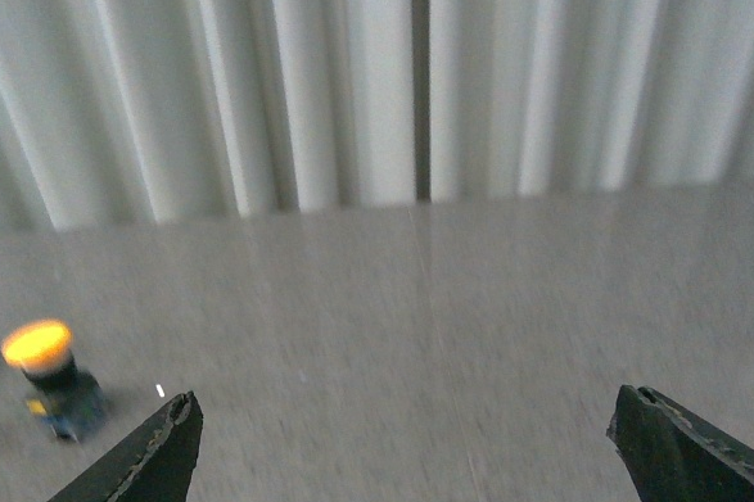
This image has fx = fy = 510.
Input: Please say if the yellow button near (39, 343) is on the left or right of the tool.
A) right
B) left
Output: B
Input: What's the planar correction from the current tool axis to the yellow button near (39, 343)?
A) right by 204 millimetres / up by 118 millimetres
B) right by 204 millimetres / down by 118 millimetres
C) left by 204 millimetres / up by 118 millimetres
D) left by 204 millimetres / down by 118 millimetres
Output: D
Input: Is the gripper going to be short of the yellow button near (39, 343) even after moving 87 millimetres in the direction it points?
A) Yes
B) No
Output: A
